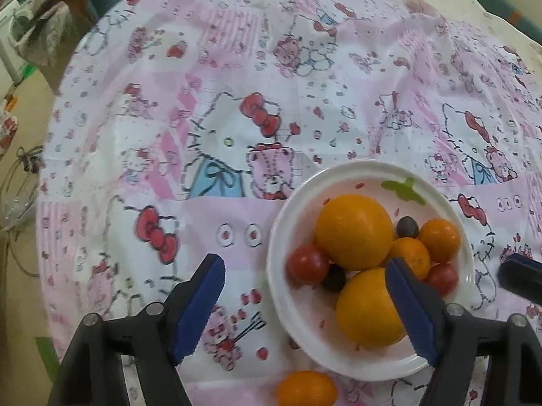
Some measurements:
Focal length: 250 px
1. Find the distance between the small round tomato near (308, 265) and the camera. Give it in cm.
17 cm.
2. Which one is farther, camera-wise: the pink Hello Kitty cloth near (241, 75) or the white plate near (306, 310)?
The pink Hello Kitty cloth.
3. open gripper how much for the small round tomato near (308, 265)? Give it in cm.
3 cm.
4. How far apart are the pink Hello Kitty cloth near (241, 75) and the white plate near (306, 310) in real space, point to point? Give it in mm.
267 mm.
